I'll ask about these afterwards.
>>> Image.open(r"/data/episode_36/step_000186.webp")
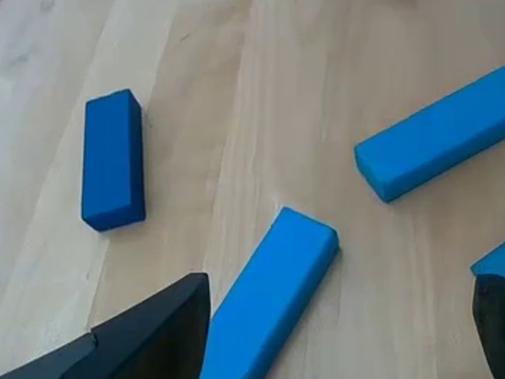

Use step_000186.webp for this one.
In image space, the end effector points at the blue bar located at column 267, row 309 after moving down.
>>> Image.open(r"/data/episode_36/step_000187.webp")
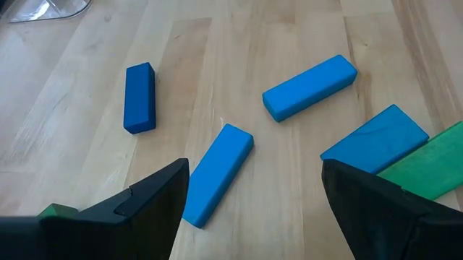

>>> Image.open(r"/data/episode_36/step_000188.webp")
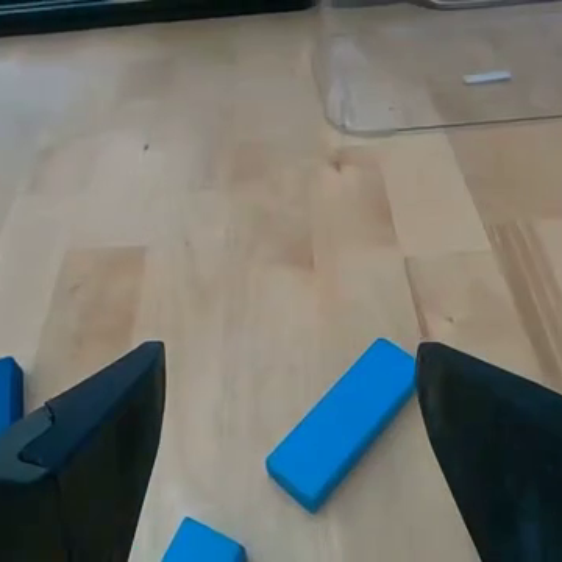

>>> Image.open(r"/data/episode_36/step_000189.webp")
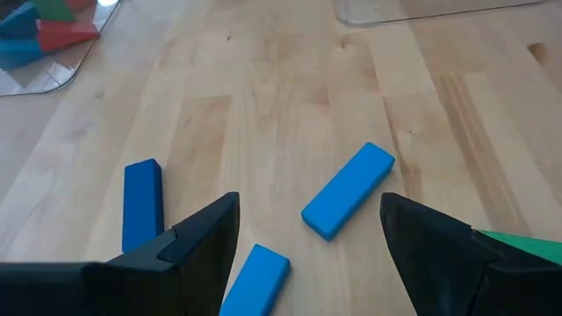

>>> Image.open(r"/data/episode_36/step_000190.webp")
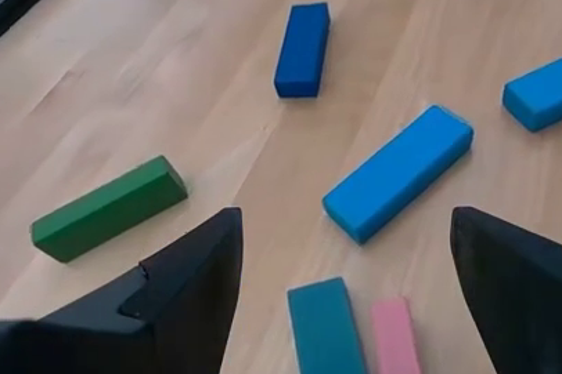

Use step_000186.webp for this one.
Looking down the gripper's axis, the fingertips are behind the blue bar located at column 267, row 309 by 5 cm.
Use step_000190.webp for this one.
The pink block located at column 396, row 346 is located 7 cm from the end effector's fingertips.
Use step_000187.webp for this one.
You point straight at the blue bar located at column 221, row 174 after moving 2 cm left and 3 cm down.
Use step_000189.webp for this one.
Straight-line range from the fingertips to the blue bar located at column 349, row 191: 9 cm.
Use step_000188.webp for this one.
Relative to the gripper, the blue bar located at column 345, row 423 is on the right.
